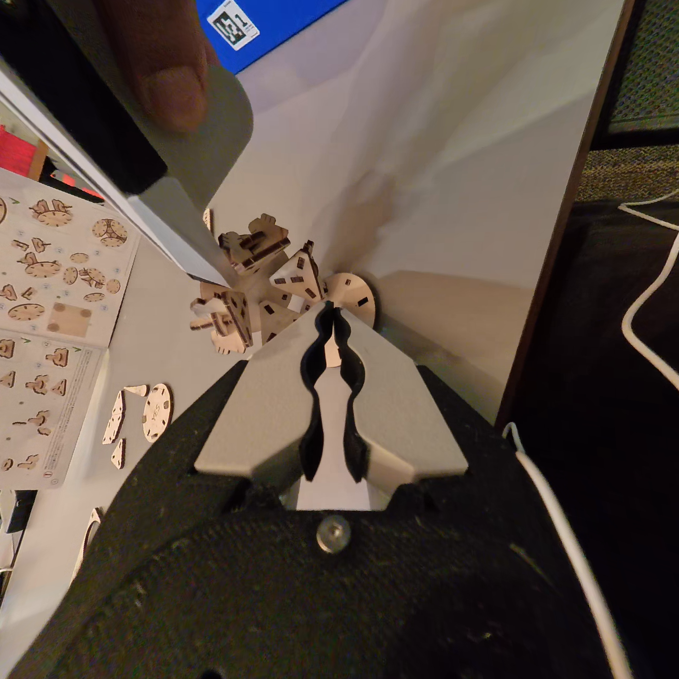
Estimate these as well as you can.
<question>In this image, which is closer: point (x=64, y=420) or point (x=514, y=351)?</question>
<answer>Point (x=514, y=351), it seems.</answer>
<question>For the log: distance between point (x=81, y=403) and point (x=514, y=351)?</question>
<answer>I'd say 0.480 metres.</answer>
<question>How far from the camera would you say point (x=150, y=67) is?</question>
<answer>It's roughly 0.072 metres from the lens.</answer>
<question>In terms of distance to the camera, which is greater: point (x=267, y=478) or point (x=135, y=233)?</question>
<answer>Point (x=135, y=233), by depth.</answer>
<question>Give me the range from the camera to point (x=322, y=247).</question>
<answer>That's 0.180 metres.</answer>
